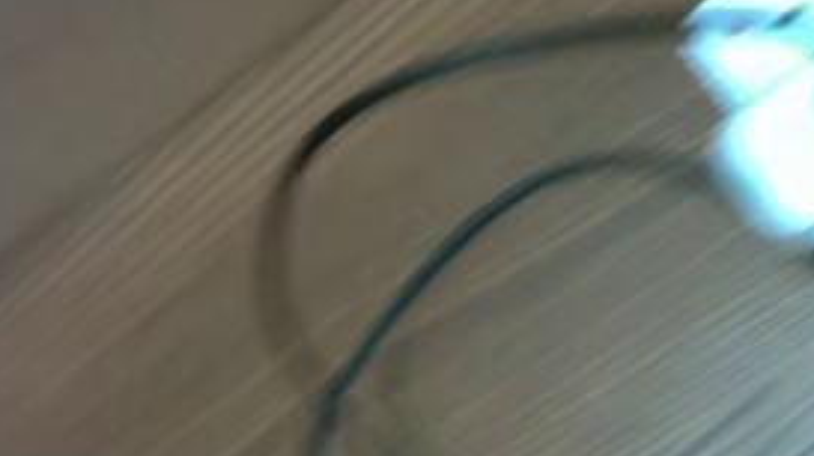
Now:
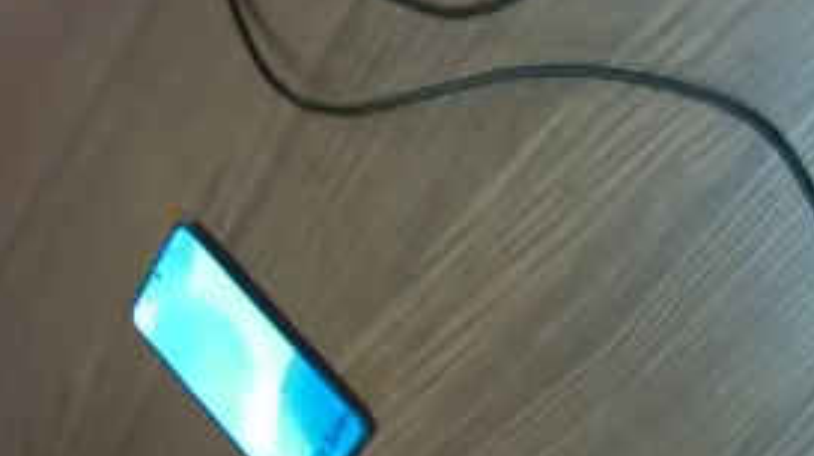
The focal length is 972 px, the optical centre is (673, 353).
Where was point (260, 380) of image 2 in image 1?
out of view
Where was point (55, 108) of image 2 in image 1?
out of view
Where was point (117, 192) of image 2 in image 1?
out of view
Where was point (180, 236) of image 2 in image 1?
out of view
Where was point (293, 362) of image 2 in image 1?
out of view
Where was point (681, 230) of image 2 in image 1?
out of view
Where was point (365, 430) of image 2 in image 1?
out of view
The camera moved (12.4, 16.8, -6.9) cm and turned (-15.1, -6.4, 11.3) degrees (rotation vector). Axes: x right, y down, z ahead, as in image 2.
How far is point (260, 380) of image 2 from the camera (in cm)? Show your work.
In image 1: out of view, so can't triangulate
Depth ~ 50.4 cm
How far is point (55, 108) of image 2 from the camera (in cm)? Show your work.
In image 1: out of view, so can't triangulate
Depth ~ 54.8 cm
